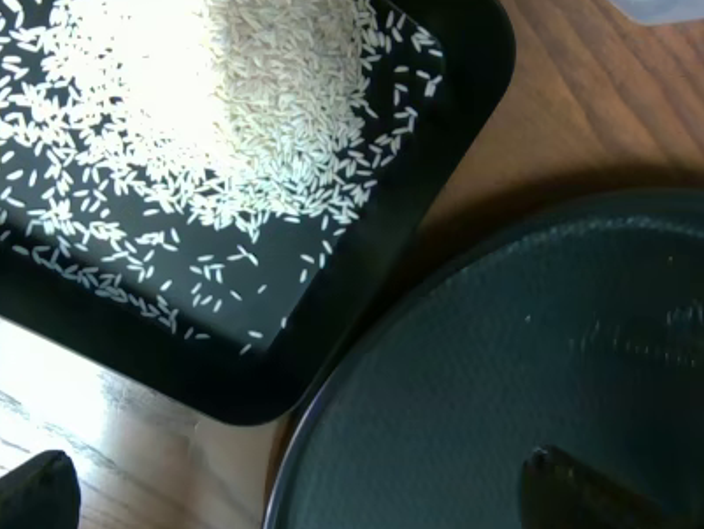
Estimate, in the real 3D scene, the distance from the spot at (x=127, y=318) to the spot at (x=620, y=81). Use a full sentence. A straight line from the spot at (x=127, y=318) to the spot at (x=620, y=81) would be 0.246m long.
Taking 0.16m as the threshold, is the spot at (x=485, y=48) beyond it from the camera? Yes.
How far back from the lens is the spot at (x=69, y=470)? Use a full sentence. The distance from the camera to the spot at (x=69, y=470) is 0.089m.
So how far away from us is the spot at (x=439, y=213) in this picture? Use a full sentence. Along the camera's viewing axis, the spot at (x=439, y=213) is 0.267m out.
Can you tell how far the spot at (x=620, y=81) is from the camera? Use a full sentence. From where the picture was taken, the spot at (x=620, y=81) is about 0.274m away.
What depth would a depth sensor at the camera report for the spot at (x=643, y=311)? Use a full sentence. Seen from the camera, the spot at (x=643, y=311) lies at a depth of 0.303m.
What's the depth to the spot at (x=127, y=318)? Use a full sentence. In camera coordinates, the spot at (x=127, y=318) has a depth of 0.235m.
